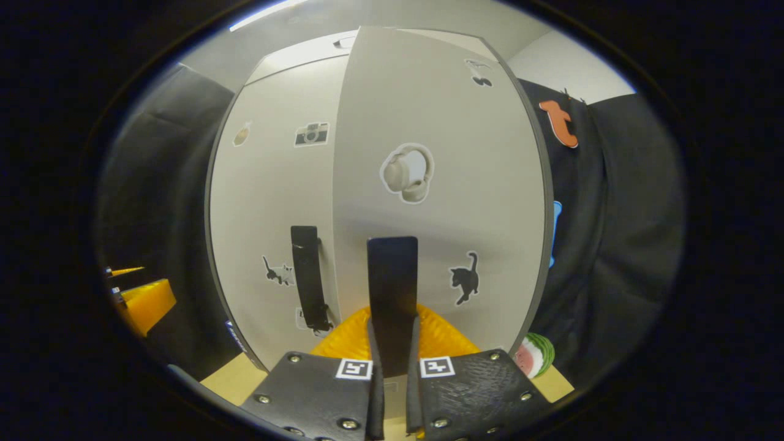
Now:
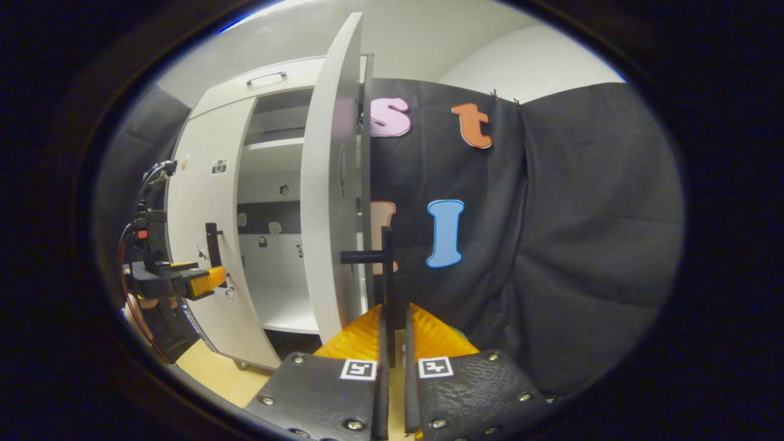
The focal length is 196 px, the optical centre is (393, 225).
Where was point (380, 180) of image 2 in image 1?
hidden
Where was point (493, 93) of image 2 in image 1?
[565, 92]
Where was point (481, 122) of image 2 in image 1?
[566, 121]
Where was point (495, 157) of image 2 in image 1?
[582, 158]
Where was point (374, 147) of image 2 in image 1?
hidden
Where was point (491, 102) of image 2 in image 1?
[566, 101]
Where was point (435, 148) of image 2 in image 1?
hidden
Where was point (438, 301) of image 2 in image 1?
hidden
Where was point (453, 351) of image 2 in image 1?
on the gripper
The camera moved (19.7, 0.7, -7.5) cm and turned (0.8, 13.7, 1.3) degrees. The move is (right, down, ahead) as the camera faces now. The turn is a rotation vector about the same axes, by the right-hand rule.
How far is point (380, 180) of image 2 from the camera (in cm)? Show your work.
Same point in image 1: hidden, so can't triangulate
Estimated depth ~ 66.9 cm
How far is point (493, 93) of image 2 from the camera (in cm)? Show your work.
Same point in image 1: (565, 92)
Lens distortion: too large to triangulate
Estimated depth ~ 71.5 cm
